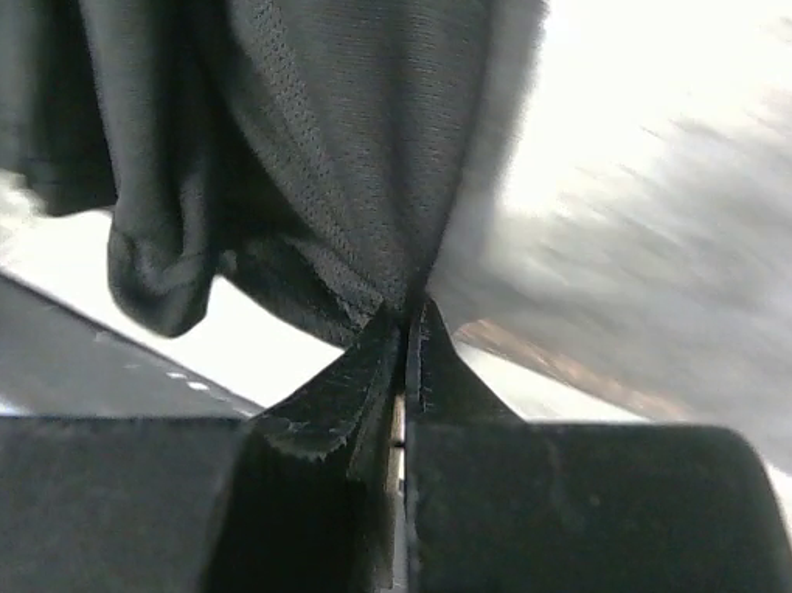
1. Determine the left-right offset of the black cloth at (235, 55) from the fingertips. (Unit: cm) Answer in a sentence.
Seen from the wrist camera, the black cloth at (235, 55) is offset from the fingertips by 3.7 cm left.
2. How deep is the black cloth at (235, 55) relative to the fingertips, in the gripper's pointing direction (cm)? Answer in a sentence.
The along-axis distance from the fingertips to the black cloth at (235, 55) works out to 3.3 cm.
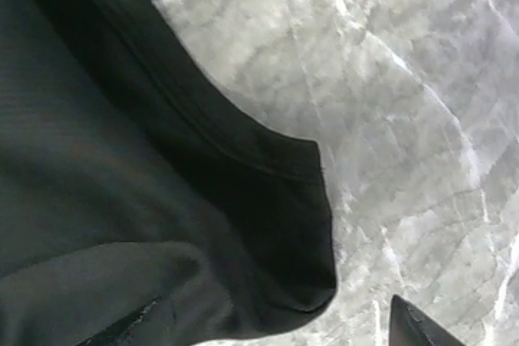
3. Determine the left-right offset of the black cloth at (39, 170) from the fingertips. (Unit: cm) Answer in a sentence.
Seen from the wrist camera, the black cloth is offset from the fingertips by 8.1 cm left.
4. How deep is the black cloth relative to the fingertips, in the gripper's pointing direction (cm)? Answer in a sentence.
The along-axis distance from the fingertips to the black cloth works out to 5.5 cm.
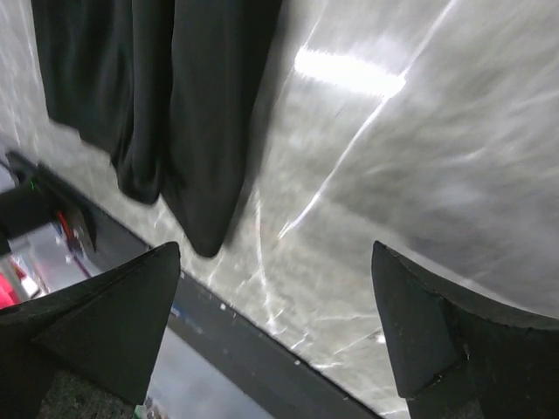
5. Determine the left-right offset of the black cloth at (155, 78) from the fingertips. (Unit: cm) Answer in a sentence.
Seen from the wrist camera, the black cloth is offset from the fingertips by 6.5 cm left.
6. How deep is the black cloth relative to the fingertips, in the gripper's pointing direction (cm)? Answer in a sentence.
The along-axis distance from the fingertips to the black cloth works out to 8.8 cm.
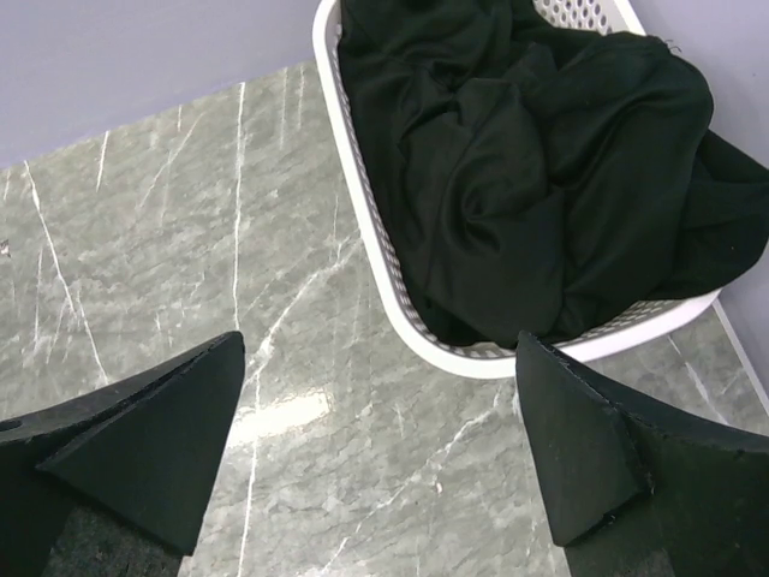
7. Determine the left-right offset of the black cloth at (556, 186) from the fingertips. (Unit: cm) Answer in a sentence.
Seen from the wrist camera, the black cloth at (556, 186) is offset from the fingertips by 11.3 cm right.
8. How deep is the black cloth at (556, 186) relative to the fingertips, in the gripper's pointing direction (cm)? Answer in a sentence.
The along-axis distance from the fingertips to the black cloth at (556, 186) works out to 17.3 cm.
